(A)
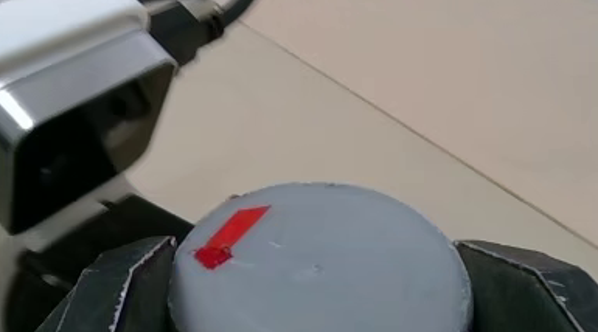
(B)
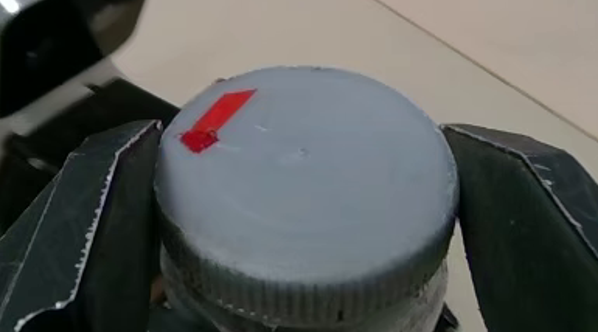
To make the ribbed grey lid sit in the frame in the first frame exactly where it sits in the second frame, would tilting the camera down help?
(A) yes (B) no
A

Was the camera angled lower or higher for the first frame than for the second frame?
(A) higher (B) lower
A

